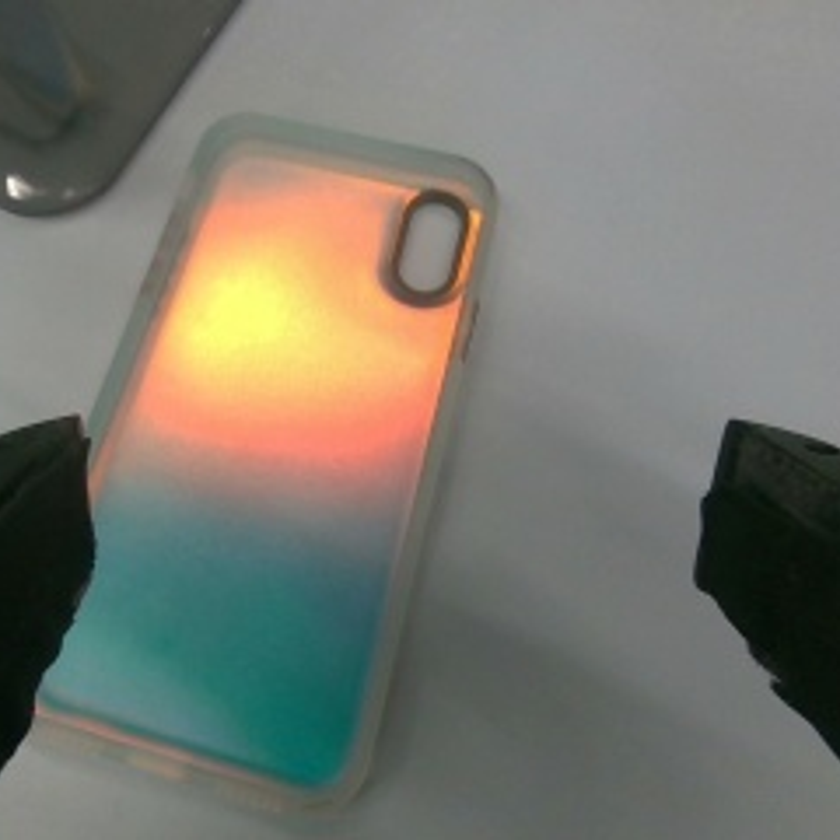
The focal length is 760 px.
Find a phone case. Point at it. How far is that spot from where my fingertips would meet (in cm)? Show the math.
Where the fingertips would meet: at (377, 463), depth ≈ 11.2 cm
Phone case: at (271, 418), depth ≈ 17.1 cm
Forward = object depth − fingertip depth = 17.1 − 11.2 = 5.9 cm
Right of the fingertips ≈ -1.9 cm
Down from the fingertips ≈ -0.7 cm
Distance = √(forward² + right² + down²) = √(5.9² + (-1.9)² + (-0.7)²) = 6.2 cm
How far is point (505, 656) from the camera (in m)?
0.155
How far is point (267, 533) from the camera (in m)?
0.162
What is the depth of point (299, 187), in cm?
19.1
